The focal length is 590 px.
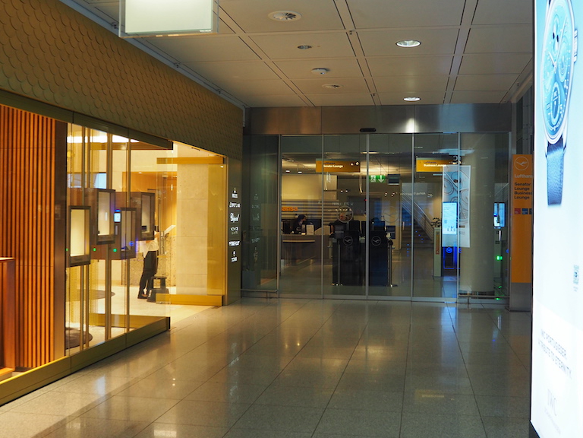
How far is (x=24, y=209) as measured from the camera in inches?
229

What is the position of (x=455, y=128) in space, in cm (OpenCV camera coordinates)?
(324, -179, 1155)

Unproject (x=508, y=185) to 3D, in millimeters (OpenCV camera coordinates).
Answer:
(4192, -636, 11219)

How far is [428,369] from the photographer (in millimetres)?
6402

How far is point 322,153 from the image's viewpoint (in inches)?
483

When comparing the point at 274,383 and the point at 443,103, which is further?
the point at 443,103

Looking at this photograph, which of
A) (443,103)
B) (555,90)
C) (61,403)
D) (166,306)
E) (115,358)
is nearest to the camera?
(555,90)

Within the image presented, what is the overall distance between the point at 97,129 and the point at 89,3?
4.26 ft

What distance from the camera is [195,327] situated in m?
8.96

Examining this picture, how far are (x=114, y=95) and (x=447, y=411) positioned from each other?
15.9 feet

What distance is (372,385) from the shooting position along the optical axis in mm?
5767

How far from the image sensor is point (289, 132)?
40.0 feet

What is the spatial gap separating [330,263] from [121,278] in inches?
233

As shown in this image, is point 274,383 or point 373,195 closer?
point 274,383

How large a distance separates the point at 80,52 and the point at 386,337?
17.3ft

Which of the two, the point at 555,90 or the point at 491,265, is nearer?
the point at 555,90

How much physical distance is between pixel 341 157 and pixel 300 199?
1218mm

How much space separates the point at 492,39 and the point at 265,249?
665 centimetres

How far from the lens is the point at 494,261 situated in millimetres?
11552

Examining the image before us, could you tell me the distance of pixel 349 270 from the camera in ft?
40.6

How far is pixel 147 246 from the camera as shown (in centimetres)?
777

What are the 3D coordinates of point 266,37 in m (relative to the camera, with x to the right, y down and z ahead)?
(-0.31, -2.23, 7.27)

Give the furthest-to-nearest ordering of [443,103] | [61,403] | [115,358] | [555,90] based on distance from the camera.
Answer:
1. [443,103]
2. [115,358]
3. [61,403]
4. [555,90]
